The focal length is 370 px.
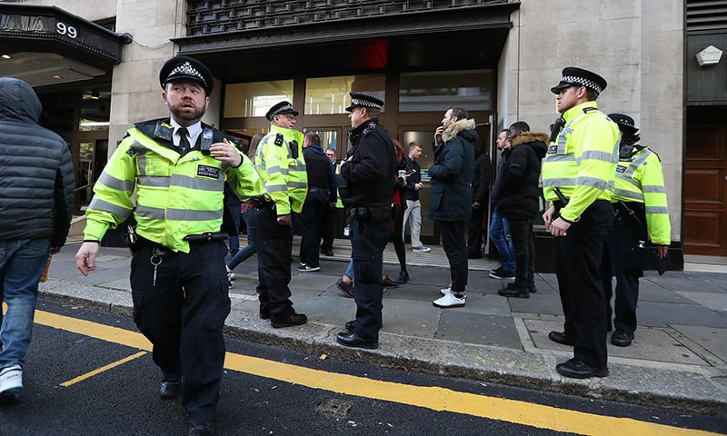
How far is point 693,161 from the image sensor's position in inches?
269

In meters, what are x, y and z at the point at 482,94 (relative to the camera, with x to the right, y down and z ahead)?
(2.48, -2.59, 7.65)

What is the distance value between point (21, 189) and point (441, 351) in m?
3.02

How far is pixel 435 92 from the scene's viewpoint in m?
7.86

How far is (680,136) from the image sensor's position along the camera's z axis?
19.3 feet

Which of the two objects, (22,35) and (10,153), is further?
(22,35)

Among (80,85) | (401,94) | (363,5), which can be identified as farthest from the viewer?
(80,85)

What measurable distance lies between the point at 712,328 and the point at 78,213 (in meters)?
13.9

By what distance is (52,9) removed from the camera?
6.87 m

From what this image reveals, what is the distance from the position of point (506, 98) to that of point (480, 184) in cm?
152

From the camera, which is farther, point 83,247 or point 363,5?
point 363,5

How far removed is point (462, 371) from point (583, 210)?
1.36 m

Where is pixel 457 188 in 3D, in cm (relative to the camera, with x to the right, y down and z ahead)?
(101, -32, 393)

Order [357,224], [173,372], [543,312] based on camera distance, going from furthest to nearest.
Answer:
[543,312] → [357,224] → [173,372]

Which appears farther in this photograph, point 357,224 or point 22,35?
point 22,35

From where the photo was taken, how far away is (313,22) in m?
6.79

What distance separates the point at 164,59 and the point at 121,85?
121 centimetres

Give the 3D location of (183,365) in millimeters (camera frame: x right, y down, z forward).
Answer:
(-923, 756, 1875)

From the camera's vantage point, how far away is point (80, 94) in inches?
419

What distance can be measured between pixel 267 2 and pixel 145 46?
117 inches

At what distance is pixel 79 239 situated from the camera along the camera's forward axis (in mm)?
8922

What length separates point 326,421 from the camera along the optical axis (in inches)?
81.2

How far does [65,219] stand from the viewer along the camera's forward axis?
8.21 ft
